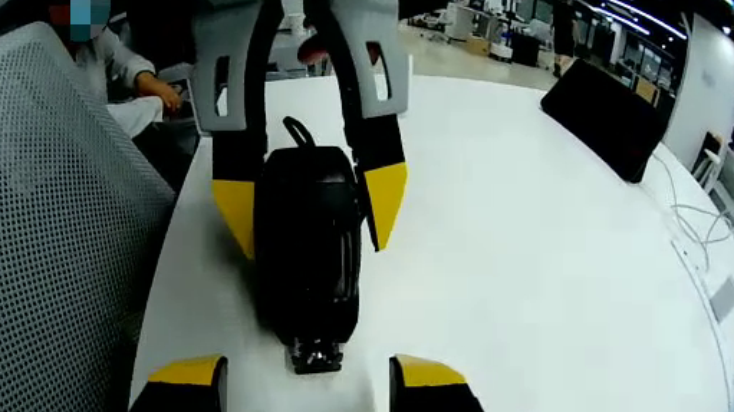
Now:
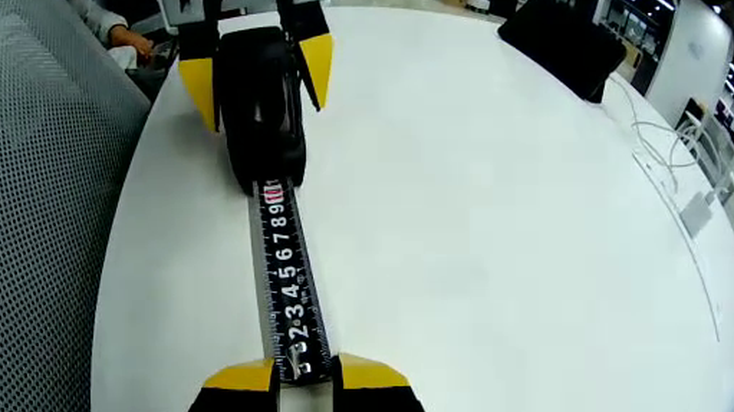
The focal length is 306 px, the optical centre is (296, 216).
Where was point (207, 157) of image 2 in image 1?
[238, 279]
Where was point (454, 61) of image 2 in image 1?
[501, 145]
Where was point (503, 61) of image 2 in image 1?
[545, 137]
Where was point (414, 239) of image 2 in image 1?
hidden
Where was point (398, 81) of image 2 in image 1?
[448, 178]
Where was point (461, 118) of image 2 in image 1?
[514, 227]
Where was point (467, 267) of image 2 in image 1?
out of view
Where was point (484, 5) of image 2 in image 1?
[507, 53]
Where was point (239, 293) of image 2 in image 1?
out of view
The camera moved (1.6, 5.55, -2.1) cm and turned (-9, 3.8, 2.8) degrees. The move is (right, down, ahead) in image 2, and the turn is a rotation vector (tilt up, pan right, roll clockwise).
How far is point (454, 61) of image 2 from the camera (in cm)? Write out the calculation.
In image 1: (501, 145)
Lens distortion: too large to triangulate
Depth ≈ 31.3 cm
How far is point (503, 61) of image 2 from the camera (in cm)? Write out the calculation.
In image 1: (545, 137)
Lens distortion: too large to triangulate
Depth ≈ 33.1 cm
